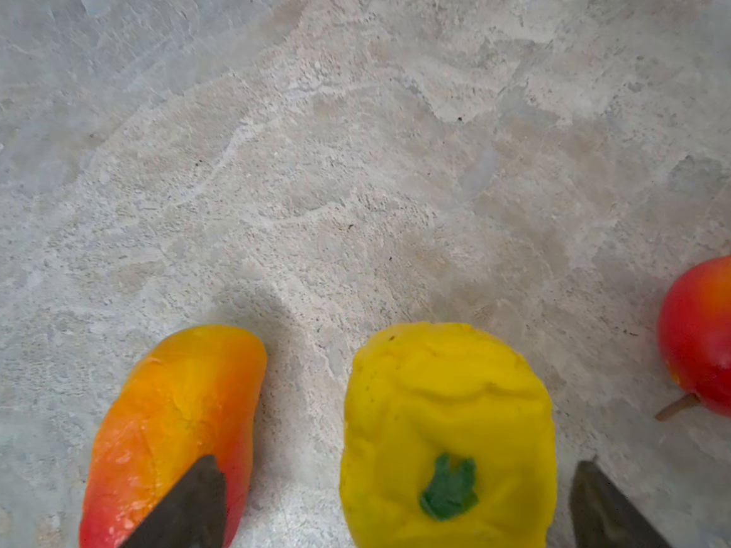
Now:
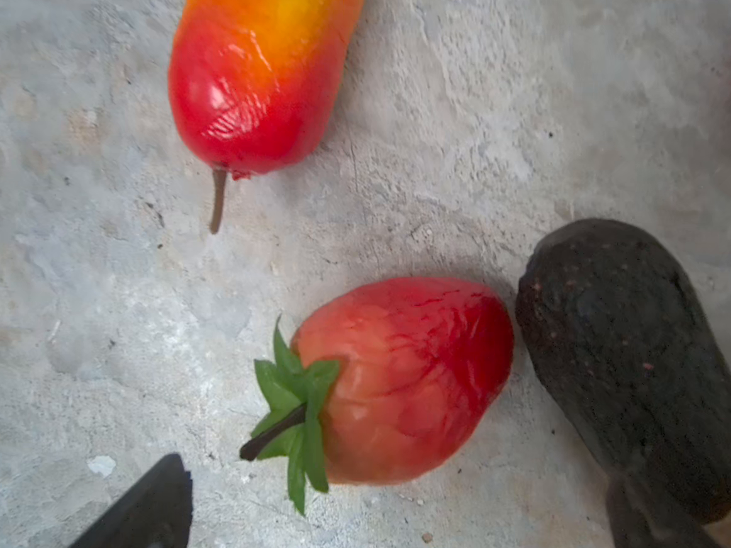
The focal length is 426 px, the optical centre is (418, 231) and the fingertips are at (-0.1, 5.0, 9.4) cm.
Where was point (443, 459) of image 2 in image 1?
out of view
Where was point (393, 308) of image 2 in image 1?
out of view
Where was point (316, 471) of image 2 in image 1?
out of view
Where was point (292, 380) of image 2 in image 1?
out of view
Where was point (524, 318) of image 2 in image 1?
out of view
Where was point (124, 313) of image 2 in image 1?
out of view
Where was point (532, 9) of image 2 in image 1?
[426, 318]
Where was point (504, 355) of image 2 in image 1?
out of view
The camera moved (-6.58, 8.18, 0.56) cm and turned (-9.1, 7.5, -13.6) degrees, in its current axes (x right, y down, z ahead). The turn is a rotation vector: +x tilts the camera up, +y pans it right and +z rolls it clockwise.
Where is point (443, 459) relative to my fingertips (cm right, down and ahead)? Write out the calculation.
Same point in image 1: out of view, so can't triangulate
Estimated depth: about 11.8 cm
Right of the camera: about 0.7 cm
Down from the camera: about 5.9 cm
From the fingertips = (right, down, depth) - fingertips = (0.7, 5.9, 11.8) - (-0.1, 5.0, 9.4) = (0.8, 0.9, 2.4) cm
Between the fingers? no
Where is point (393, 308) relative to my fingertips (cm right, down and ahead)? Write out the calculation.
Same point in image 1: out of view, so can't triangulate
Estimated depth: about 11.7 cm
Right of the camera = (x - centre x) * depth / focal length = (393 - 418) * 11.7 / 426 = -0.7 cm
Down from the camera = (y - centre y) * depth / focal length = (308 - 231) * 11.7 / 426 = 2.1 cm
From the fingertips = (right, down, depth) - fingertips = (-0.7, 2.1, 11.7) - (-0.1, 5.0, 9.4) = (-0.6, -2.9, 2.3) cm
Between the fingers? no
